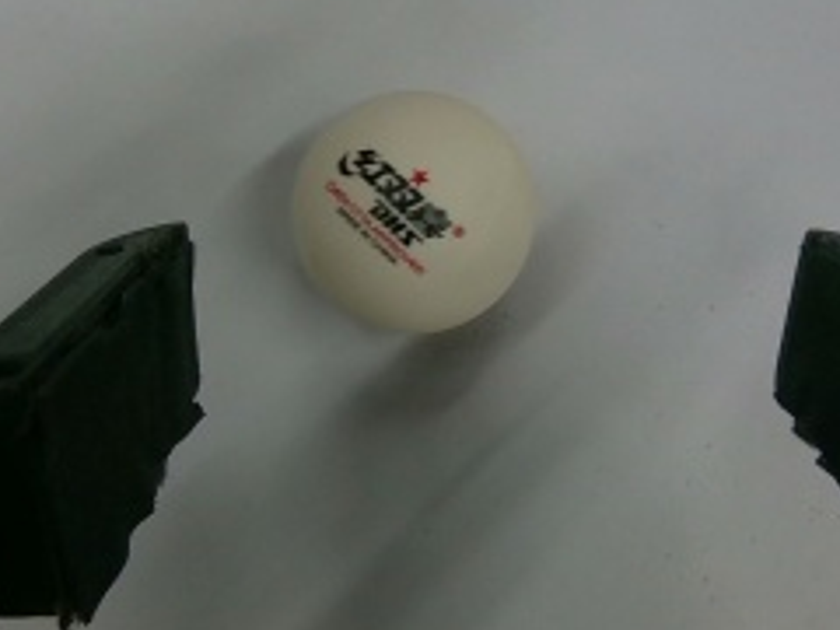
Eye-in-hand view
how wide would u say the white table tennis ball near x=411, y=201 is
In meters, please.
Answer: About 0.035 m across.
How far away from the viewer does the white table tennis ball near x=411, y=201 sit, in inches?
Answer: It's about 4.1 in away.
